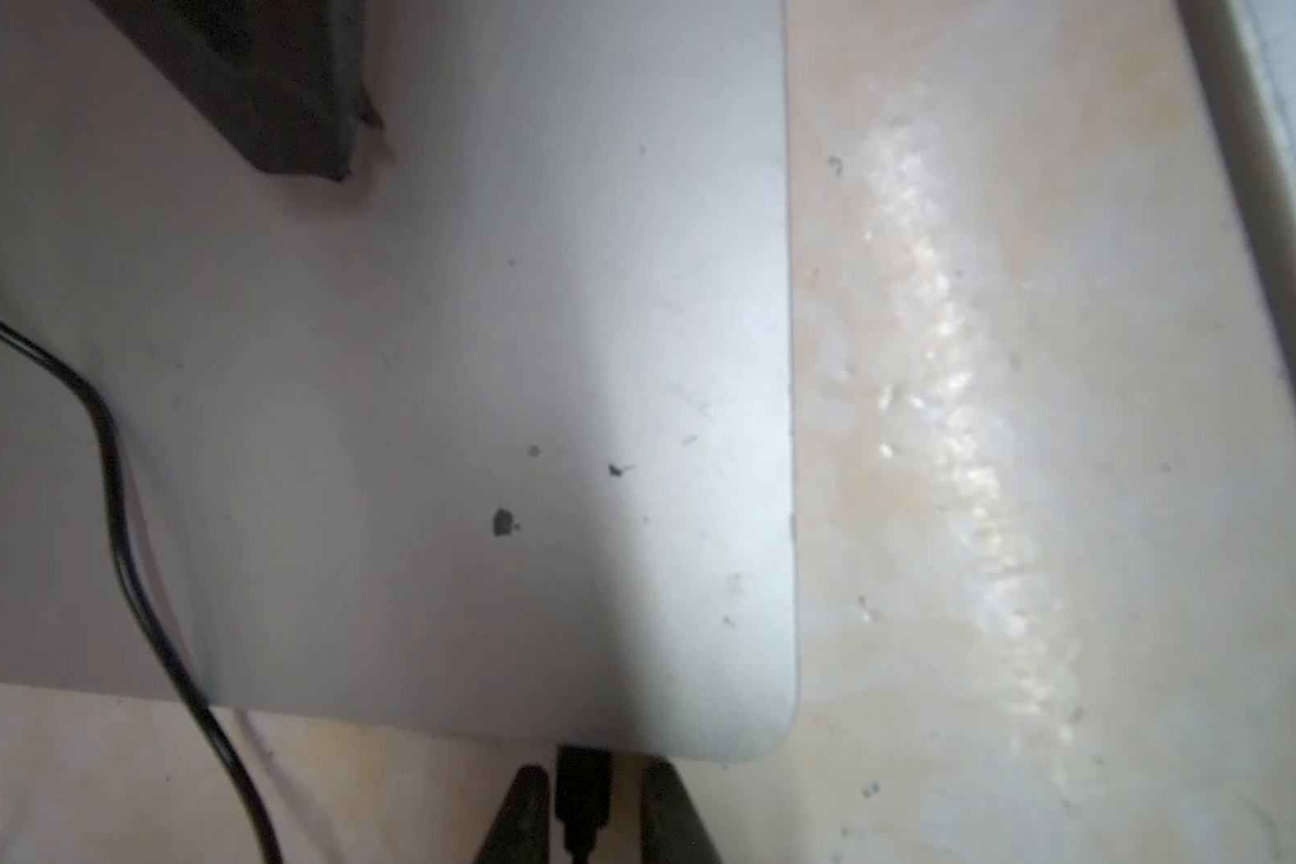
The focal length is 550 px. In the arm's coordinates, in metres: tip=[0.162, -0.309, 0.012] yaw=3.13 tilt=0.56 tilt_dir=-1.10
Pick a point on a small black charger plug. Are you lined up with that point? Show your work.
Small black charger plug: pixel (584, 791)
Going straight down, the gripper lands at: (588, 791)
Gap right in the picture: about 0.000 m
Gap up in the picture: about 0.001 m
Picture right, in the arm's axes = (cos(yaw), sin(yaw)) = (cos(3.13), sin(3.13)) = (-1.000, 0.012)
Picture up, in the arm's axes = (-sin(yaw), cos(yaw)) = (-0.012, -1.000)
Move = gap right * picture right + gap up * picture up = 0.000 * (-1.000, 0.012) + 0.001 * (-0.012, -1.000) = (0.000, -0.001) m
New position = tip + move = (0.162, -0.309) + (0.000, -0.001) = (0.162, -0.310) m
Length of the move = sqrt(0.000^2 + (-0.001)^2) = 0.001 m
Lined up (within 0.02 m)? 0.001 < 0.02, so yes
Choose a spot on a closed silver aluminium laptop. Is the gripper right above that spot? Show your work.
Closed silver aluminium laptop: pixel (351, 423)
Going straight down, the gripper lands at: (588, 791)
Gap right in the picture: about -0.040 m
Gap up in the picture: about 0.061 m
Picture right, in the arm's axes = (cos(yaw), sin(yaw)) = (cos(3.13), sin(3.13)) = (-1.000, 0.012)
Picture up, in the arm's axes = (-sin(yaw), cos(yaw)) = (-0.012, -1.000)
Move = gap right * picture right + gap up * picture up = -0.040 * (-1.000, 0.012) + 0.061 * (-0.012, -1.000) = (0.039, -0.061) m
New position = tip + move = (0.162, -0.309) + (0.039, -0.061) = (0.201, -0.370) m
Length of the move = sqrt(0.039^2 + (-0.061)^2) = 0.072 m
Lined up (within 0.02 m)? 0.072 >= 0.02, so no
